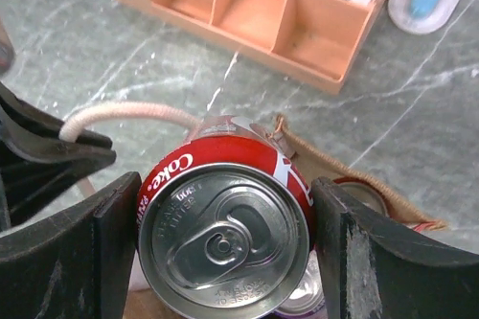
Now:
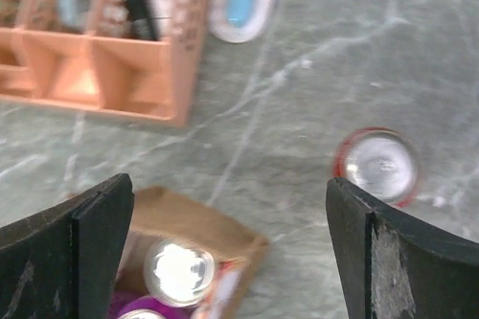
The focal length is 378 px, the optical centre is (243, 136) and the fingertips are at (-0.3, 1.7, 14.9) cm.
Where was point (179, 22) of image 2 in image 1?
out of view
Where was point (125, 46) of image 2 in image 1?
[323, 1]
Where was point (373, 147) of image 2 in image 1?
out of view
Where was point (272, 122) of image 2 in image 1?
[425, 116]
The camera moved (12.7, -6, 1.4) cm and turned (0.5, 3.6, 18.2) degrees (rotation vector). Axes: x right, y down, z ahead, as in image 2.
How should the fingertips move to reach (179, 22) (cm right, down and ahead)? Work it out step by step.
In image 1: out of view, so can't triangulate
Depth by eye ≈ 37.4 cm
Right of the camera = (x − centre x) × depth / focal length = (179 − 243) × 37.4 / 378 = -6.3 cm
Down from the camera = (y − centre y) × depth / focal length = (22 − 136) × 37.4 / 378 = -11.3 cm
Offset = (right, down, depth) − fingertips = (-6.3, -11.3, 37.4) − (-0.3, 1.7, 14.9) = (-6.0, -13.0, 22.5) cm
Between the fingers? no
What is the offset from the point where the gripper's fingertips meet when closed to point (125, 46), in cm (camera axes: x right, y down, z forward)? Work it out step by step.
In image 1: (323, 1)
Lens distortion: small
Without the rotation = (323, 1) rotated by (-0.5, -3.6, -18.2) degrees = (254, -9)
Parallax in x = 254 − 125 = 129 px
Pixels from centre = 254 − 243 = 11 px
Depth = (focal length × move right − pixels from centre × move ahead) / parallax = (378 × 12.7 − 11 × 1.4) / 129 = (4800.6 − 15.4) / 129 = 4785.2 / 129 = 37.1 cm
Right of the camera = (x − centre x) × depth / focal length = (125 − 243) × 37.1 / 378 = -11.6 cm
Down from the camera = (y − centre y) × depth / focal length = (46 − 136) × 37.1 / 378 = -8.8 cm
Offset = (right, down, depth) − fingertips = (-11.6, -8.8, 37.1) − (-0.3, 1.7, 14.9) = (-11.3, -10.5, 22.2) cm
Between the fingers? no
